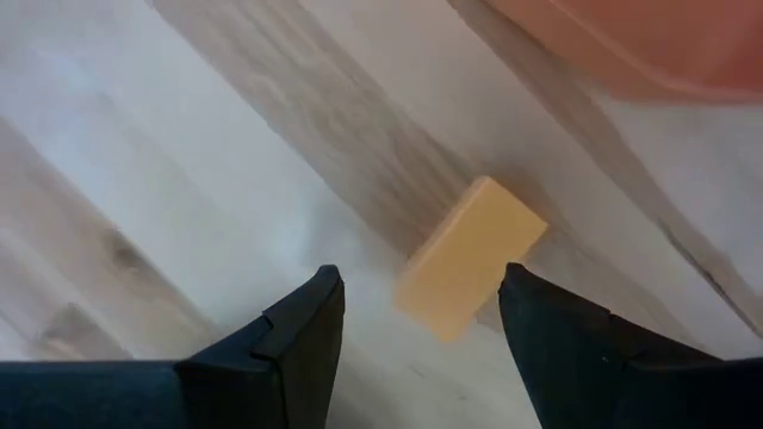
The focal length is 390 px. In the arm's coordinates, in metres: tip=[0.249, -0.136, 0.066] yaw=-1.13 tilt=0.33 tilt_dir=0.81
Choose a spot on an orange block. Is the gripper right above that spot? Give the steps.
Orange block: at (471, 255)
Going straight down, the gripper lands at: (424, 263)
Gap right in the image: about 0.018 m
Gap up in the image: about 0.003 m
Image right, in the arm's axes = (cos(yaw), sin(yaw)) = (cos(-1.13), sin(-1.13)) = (0.427, -0.904)
Image up, in the arm's axes = (-sin(yaw), cos(yaw)) = (0.904, 0.427)
Move = gap right * image right + gap up * image up = 0.018 * (0.427, -0.904) + 0.003 * (0.904, 0.427) = (0.010, -0.015) m
Target = tip + move = (0.249, -0.136) + (0.010, -0.015) = (0.259, -0.151) m
Length of the move = sqrt(0.010^2 + (-0.015)^2) = 0.018 m
Lined up (within 0.02 m)? 0.018 < 0.02, so yes
